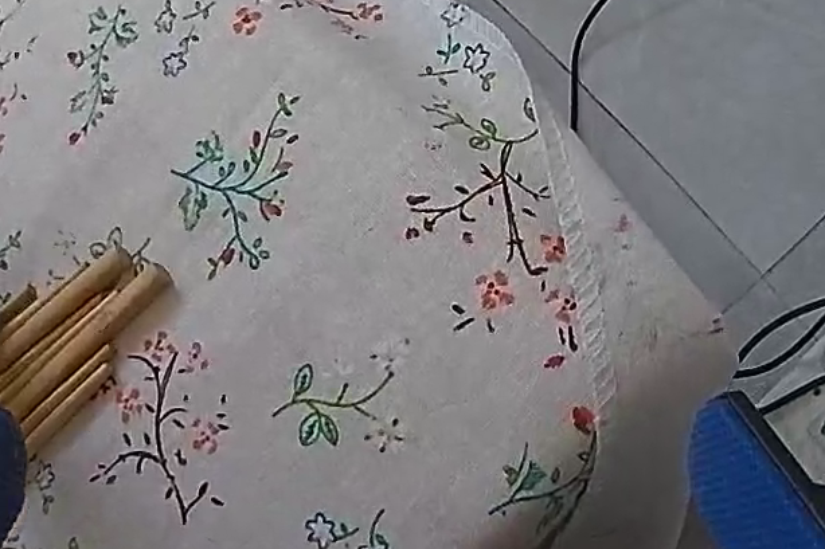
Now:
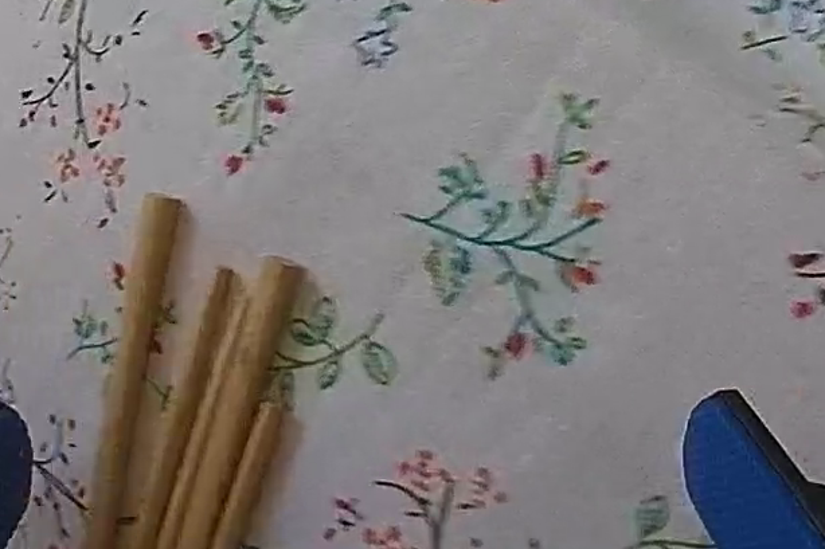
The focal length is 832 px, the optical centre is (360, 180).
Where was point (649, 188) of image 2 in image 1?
[322, 153]
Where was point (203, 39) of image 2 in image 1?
[70, 56]
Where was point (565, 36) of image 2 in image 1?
[287, 57]
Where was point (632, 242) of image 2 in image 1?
[307, 188]
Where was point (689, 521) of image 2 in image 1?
[329, 386]
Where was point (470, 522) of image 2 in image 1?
[184, 383]
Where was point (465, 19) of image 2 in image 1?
[230, 46]
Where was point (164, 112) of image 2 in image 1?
[37, 103]
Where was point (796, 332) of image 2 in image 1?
[407, 248]
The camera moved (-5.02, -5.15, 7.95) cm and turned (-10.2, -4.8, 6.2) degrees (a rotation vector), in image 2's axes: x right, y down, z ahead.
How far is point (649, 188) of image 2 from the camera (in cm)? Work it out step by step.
Same point in image 1: (322, 153)
Lens distortion: too large to triangulate
Estimated depth ≈ 15.4 cm
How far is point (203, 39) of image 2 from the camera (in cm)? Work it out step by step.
Same point in image 1: (70, 56)
Lens distortion: too large to triangulate
Estimated depth ≈ 21.3 cm
